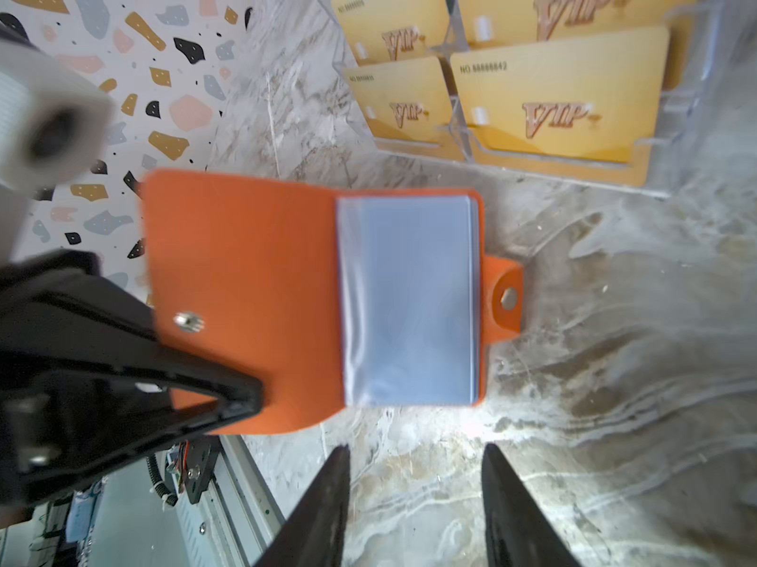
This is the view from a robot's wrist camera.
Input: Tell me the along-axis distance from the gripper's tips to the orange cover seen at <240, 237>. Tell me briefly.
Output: About 5.3 centimeters.
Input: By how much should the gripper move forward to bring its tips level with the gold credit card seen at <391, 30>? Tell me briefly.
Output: About 14.9 centimeters.
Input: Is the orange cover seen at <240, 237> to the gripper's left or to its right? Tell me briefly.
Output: Left, as far as I can tell.
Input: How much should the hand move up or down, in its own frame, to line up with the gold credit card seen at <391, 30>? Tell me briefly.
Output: 12.4 centimeters up relative to the gripper axis.
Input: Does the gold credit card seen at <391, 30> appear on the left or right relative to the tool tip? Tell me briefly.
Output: Confirmed: left.
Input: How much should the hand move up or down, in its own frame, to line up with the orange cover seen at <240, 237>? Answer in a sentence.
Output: Shift 4.7 centimeters up.
